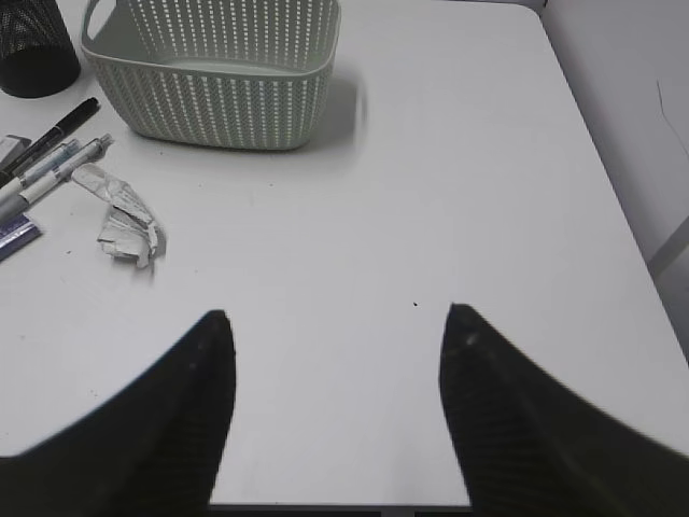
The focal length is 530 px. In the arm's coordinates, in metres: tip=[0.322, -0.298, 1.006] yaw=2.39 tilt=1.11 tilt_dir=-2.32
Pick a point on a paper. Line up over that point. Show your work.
Paper: pixel (124, 215)
Going straight down, the gripper lands: below the image
Error right in the image ≈ -0.165 m
Error up in the image ≈ 0.222 m
Image right, in the arm's axes = (cos(yaw), sin(yaw)) = (cos(2.39), sin(2.39)) = (-0.731, 0.683)
Image up, in the arm's axes = (-sin(yaw), cos(yaw)) = (-0.683, -0.731)
Move = error right × image right + error up × image up = -0.165 × (-0.731, 0.683) + 0.222 × (-0.683, -0.731) = (-0.031, -0.275) m
New position = tip + move = (0.322, -0.298) + (-0.031, -0.275) = (0.291, -0.573) m
Distance to move = √((-0.031)² + (-0.275)²) = 0.277 m
Lined up before moving (within 0.02 m)? 0.277 ≥ 0.02, so no
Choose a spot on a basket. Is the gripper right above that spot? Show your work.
Basket: pixel (216, 75)
Going straight down, the gripper lands: below the image
Error right in the image ≈ -0.090 m
Error up in the image ≈ 0.295 m
Image right, in the arm's axes = (cos(yaw), sin(yaw)) = (cos(2.39), sin(2.39)) = (-0.731, 0.683)
Image up, in the arm's axes = (-sin(yaw), cos(yaw)) = (-0.683, -0.731)
Move = error right × image right + error up × image up = -0.090 × (-0.731, 0.683) + 0.295 × (-0.683, -0.731) = (-0.136, -0.277) m
New position = tip + move = (0.322, -0.298) + (-0.136, -0.277) = (0.186, -0.575) m
Distance to move = √((-0.136)² + (-0.277)²) = 0.309 m
Lined up (within 0.02 m)? 0.309 ≥ 0.02, so no
